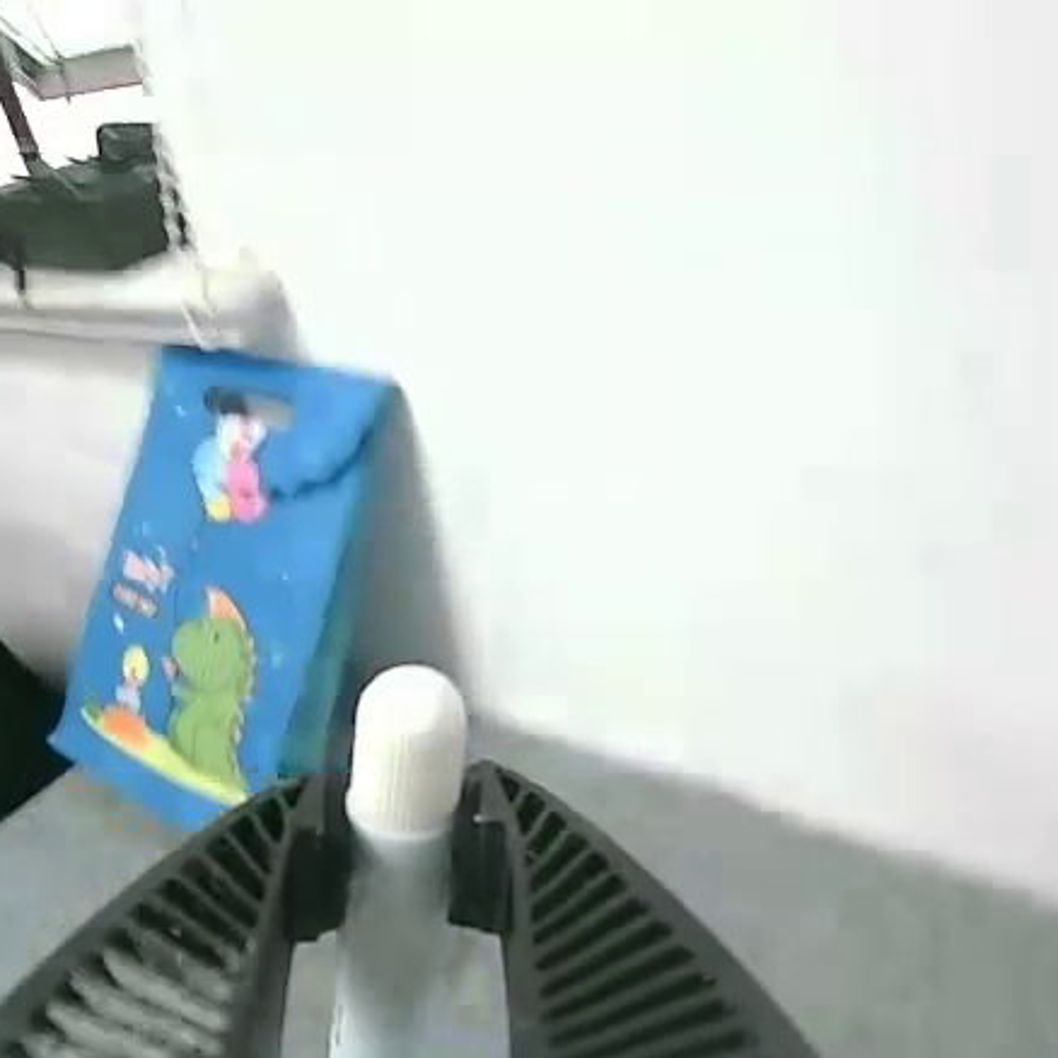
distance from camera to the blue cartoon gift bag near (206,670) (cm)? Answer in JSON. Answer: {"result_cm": 63.0}
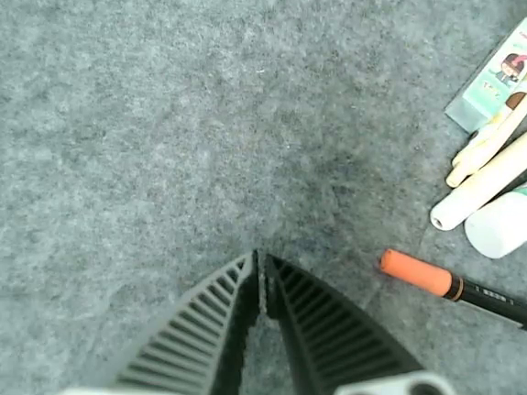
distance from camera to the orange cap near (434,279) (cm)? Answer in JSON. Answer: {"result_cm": 15.6}
